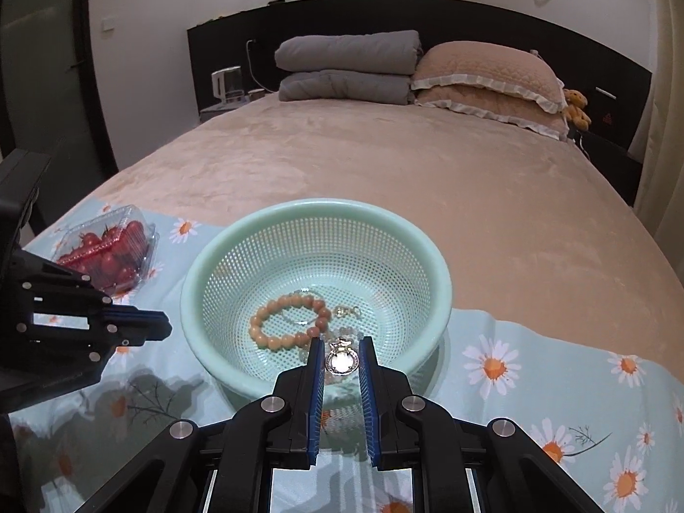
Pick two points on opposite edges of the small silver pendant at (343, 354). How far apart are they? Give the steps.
Real span ~ 1.6 cm
Endpoints: (338, 375), (347, 339)
Span in the image = sqrt((347 - 338)**2 + (375 - 339)**2) = 37 px
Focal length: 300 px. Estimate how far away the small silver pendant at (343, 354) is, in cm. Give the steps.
Depth = focal length * real span / span in the image = 300 * 1.6 / 37 = 13.0 cm
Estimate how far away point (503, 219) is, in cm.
40.5
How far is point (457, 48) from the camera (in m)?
0.95
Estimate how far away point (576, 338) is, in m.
0.24
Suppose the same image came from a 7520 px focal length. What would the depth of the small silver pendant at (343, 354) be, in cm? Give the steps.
Depth = focal length * real span / span in the image = 7520 * 1.6 / 37 = 325.2 cm
